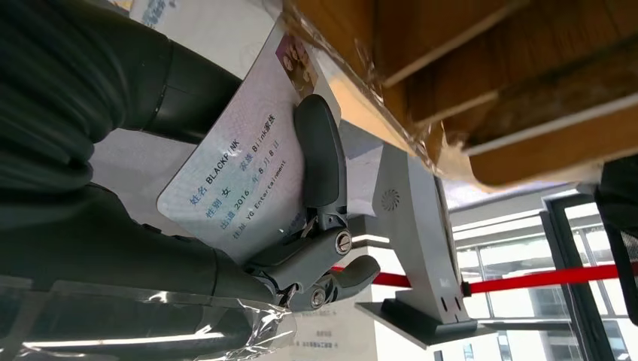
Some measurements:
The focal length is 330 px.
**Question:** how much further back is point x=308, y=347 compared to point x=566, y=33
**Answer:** 3.15 m.

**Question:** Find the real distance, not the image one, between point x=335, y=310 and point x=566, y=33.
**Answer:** 3.29 m.

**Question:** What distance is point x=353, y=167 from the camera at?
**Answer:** 2.18 m.

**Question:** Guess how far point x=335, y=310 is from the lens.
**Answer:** 3.14 m.

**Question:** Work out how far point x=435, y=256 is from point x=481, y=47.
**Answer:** 1.22 m.

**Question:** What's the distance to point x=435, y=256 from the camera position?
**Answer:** 1.23 m.

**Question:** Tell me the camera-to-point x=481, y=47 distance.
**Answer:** 0.11 m.

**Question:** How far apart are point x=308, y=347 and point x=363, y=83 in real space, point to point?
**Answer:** 3.55 m.

